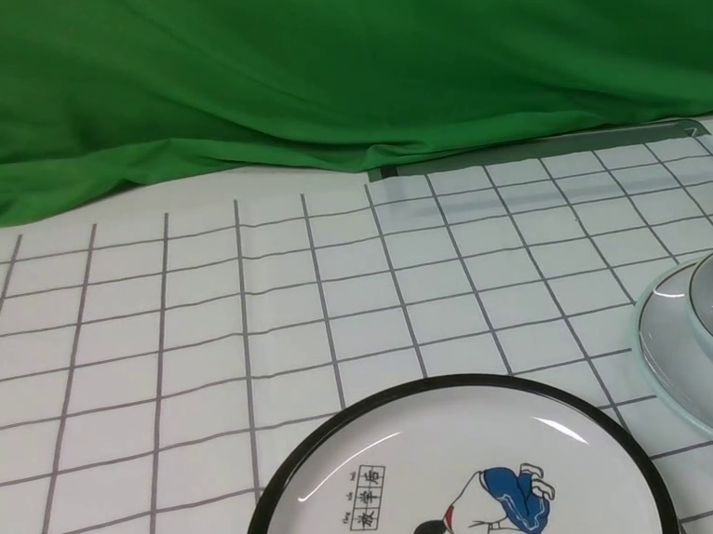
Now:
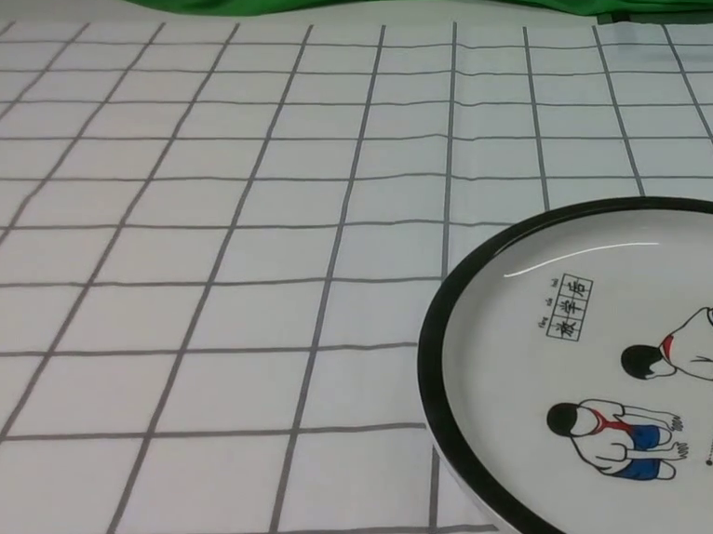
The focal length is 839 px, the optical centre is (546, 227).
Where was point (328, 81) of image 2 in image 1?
[120, 289]
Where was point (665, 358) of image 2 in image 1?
[448, 529]
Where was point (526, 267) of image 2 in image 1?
[325, 474]
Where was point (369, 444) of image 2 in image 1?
out of view
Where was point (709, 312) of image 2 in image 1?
[481, 475]
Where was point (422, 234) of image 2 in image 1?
[231, 446]
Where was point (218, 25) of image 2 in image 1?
[0, 240]
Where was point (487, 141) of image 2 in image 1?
[280, 332]
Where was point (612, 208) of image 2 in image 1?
[392, 398]
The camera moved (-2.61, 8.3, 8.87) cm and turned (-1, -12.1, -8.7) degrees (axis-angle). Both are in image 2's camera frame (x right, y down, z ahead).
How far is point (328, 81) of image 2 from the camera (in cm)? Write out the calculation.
In image 1: (120, 289)
Lens distortion: small
With the camera's turn undone = (120, 289) rotated by (1, 12.1, 8.7) degrees = (321, 223)
Parallax in y = 223 − 81 = 142 px
Pixels from centre = 223 − 227 = -4 px
Depth = (focal length × move down − pixels from centre × move ahead) ÷ parallax = (839 × 8.3 − (-4) × 8.87) ÷ 142 = (6963.7 − (-35.48)) ÷ 142 = 6999.18 ÷ 142 = 49.3 cm
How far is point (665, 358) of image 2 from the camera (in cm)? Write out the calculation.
In image 1: (448, 529)
Lens distortion: small
With the camera's turn undone = (448, 529) rotated by (1, 12.1, 8.7) degrees = (582, 506)
Parallax in y = 506 − 358 = 148 px
Pixels from centre = 506 − 227 = 279 px
Depth = (focal length × move down − pixels from centre × move ahead) ÷ parallax = (839 × 8.3 − 279 × 8.87) ÷ 148 = (6963.7 − 2474.73) ÷ 148 = 4488.97 ÷ 148 = 30.3 cm
